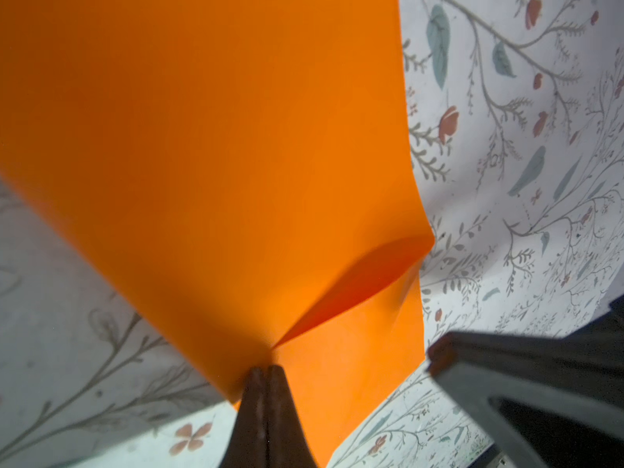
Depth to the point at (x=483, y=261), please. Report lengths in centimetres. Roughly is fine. 18 cm
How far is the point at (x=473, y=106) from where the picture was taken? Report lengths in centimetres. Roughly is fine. 12 cm
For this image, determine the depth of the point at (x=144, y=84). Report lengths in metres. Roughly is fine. 0.05 m
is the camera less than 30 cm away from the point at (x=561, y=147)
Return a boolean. True
